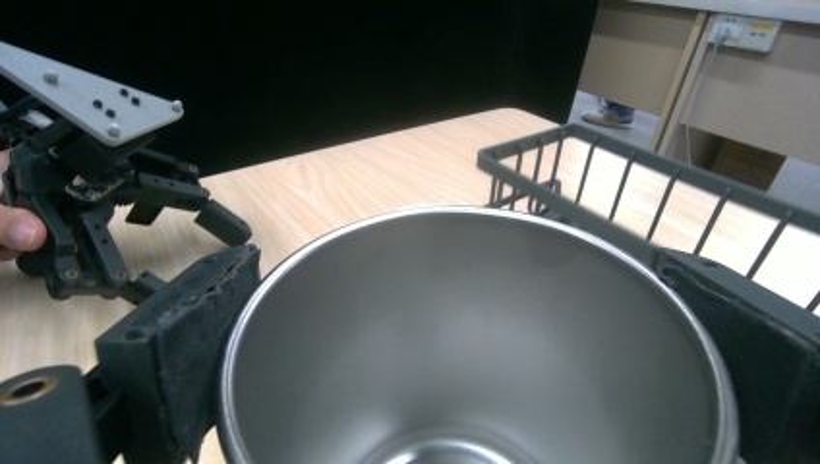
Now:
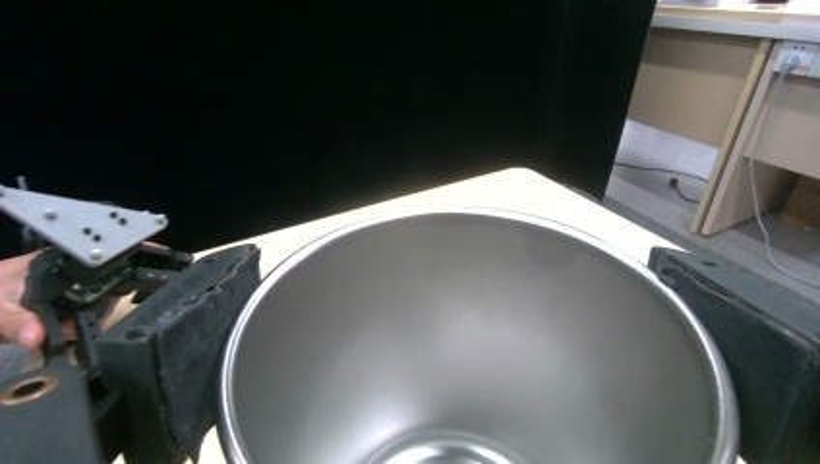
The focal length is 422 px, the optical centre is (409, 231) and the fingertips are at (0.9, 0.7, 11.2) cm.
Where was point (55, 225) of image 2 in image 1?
[58, 91]
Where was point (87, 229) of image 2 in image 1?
[98, 101]
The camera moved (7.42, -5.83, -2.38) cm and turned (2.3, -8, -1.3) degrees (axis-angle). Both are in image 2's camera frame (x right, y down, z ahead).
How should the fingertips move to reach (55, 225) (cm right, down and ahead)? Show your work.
Same point in image 1: (58, 91)
Lens distortion: small
Without the rotation = (58, 91) rotated by (-2.3, 8, 1.3) degrees = (154, 115)
Shift in y = 115 − 225 = -110 px
Pixels from centre = 115 − 231 = -116 px
Depth = (focal length × move down − pixels from centre × move ahead) / shift = (422 × (-5.83) − (-116) × (-2.38)) / (-110) = (-2460.26 − 276.08) / (-110) = -2736.34 / (-110) = 24.9 cm
Right of the camera ≈ -21.1 cm
Down from the camera ≈ -0.4 cm
From the fingertips = (right, down, depth) − fingertips = (-21.1, -0.4, 24.9) − (0.9, 0.7, 11.2) = (-22.0, -1.1, 13.7) cm
Would closing now pinch that exact spot? no
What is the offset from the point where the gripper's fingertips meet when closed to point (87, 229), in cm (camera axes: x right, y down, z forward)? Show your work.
Same point in image 1: (98, 101)
Lens distortion: small
Without the rotation = (98, 101) rotated by (-2.3, 8, 1.3) degrees = (186, 124)
Shift in y = 124 − 229 = -105 px
Pixels from centre = 124 − 231 = -107 px
Depth = (focal length × move down − pixels from centre × move ahead) / shift = (422 × (-5.83) − (-107) × (-2.38)) / (-105) = (-2460.26 − 254.66) / (-105) = -2714.92 / (-105) = 25.9 cm
Right of the camera ≈ -20.0 cm
Down from the camera ≈ -0.2 cm
From the fingertips = (right, down, depth) − fingertips = (-20.0, -0.2, 25.9) − (0.9, 0.7, 11.2) = (-20.9, -0.9, 14.7) cm
Would closing now pinch that exact spot? no
